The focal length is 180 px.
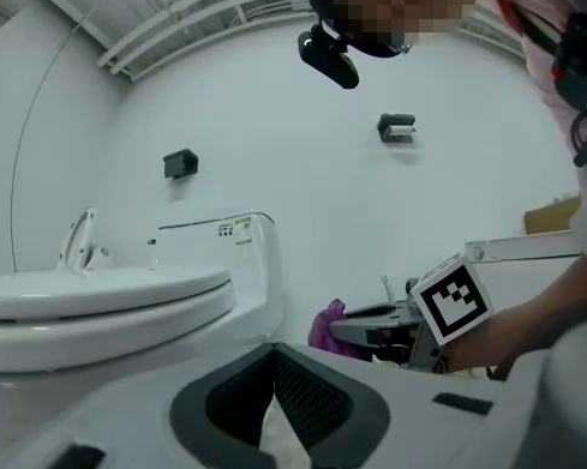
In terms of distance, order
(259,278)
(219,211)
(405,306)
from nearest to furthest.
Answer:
(405,306), (259,278), (219,211)

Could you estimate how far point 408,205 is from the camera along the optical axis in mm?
749

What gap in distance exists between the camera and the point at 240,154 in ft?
2.895

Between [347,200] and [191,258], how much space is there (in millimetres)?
646

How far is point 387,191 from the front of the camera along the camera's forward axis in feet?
2.523

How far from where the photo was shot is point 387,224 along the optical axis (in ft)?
2.436

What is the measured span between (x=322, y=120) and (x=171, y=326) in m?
1.033

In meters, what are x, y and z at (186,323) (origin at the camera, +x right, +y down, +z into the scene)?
(-0.103, 0.085, 0.144)

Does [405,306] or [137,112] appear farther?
[137,112]

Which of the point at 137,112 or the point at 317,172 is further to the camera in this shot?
the point at 137,112

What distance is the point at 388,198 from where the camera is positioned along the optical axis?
0.763 meters

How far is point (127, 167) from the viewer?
1.005m

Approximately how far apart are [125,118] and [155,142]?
78.9 centimetres

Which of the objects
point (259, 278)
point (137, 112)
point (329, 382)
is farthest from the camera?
point (137, 112)

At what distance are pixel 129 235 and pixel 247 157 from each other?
2.972ft

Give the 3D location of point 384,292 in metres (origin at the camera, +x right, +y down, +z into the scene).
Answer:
(0.378, 0.227, 0.688)

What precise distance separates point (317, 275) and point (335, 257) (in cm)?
10.5

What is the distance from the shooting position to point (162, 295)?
12.7cm

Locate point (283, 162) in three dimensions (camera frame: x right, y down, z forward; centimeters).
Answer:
(-4.1, -34.5, 84.5)

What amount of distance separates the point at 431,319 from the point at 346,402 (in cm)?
15.1

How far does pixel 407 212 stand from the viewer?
744 mm

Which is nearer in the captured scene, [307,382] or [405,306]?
[307,382]

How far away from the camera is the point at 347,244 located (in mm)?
744
